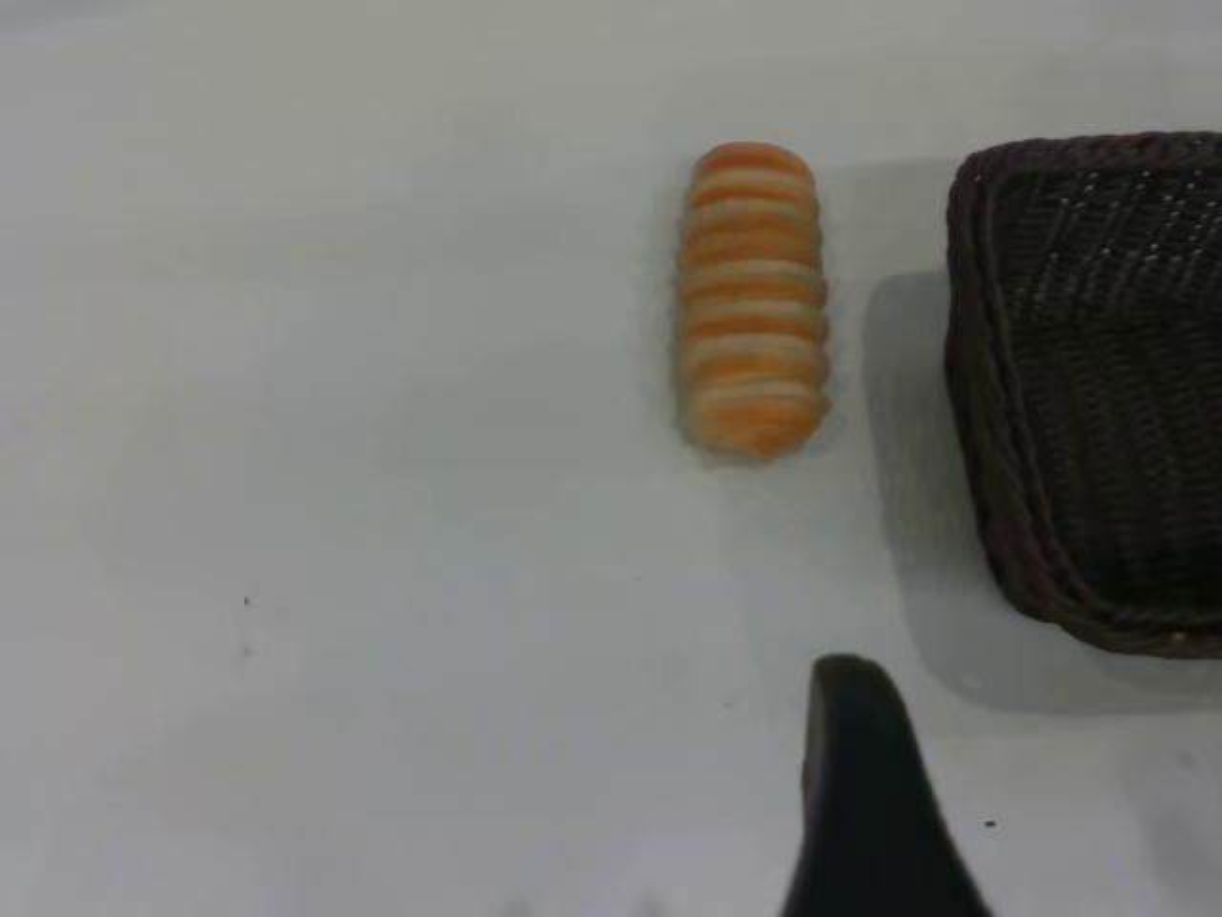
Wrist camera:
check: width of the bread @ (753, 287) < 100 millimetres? Yep
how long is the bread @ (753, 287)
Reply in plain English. About 141 millimetres, I think.
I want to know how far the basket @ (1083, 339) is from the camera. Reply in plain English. 525 millimetres or so.
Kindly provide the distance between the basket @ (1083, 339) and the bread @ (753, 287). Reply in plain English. My estimate is 155 millimetres.
